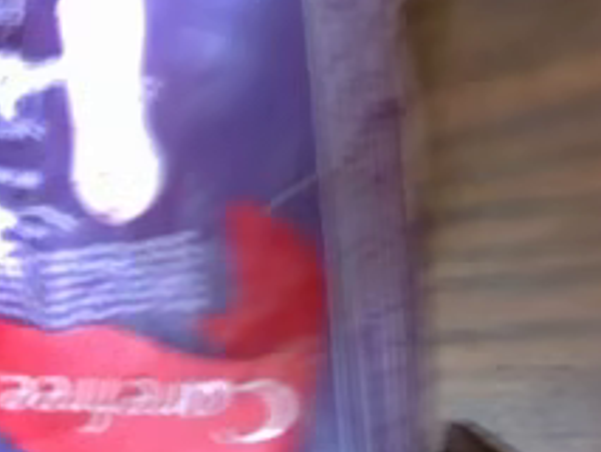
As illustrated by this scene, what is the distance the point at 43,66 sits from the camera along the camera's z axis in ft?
0.378

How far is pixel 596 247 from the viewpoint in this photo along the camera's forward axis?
0.535 ft

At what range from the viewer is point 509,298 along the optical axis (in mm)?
168

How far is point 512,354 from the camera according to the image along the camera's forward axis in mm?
171

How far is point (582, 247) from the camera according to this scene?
0.163 m

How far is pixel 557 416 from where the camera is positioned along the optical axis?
0.174 metres

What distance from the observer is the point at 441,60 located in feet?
0.515

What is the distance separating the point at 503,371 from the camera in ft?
0.566

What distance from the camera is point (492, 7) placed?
15.3cm
